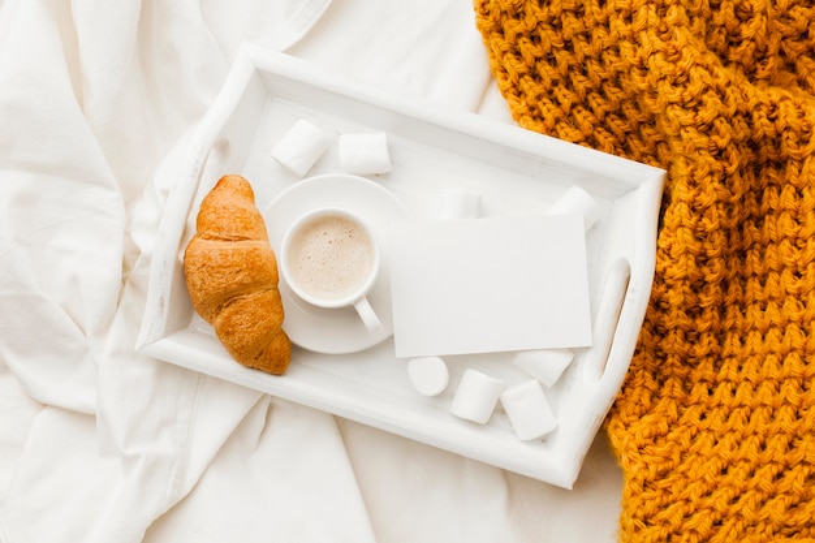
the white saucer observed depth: 31.2in.
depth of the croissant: 29.3in.
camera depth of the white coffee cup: 30.7in.
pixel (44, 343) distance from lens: 32.0in.
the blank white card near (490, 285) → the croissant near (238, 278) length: 7.0in.
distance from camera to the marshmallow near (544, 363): 31.1in.
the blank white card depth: 31.4in.
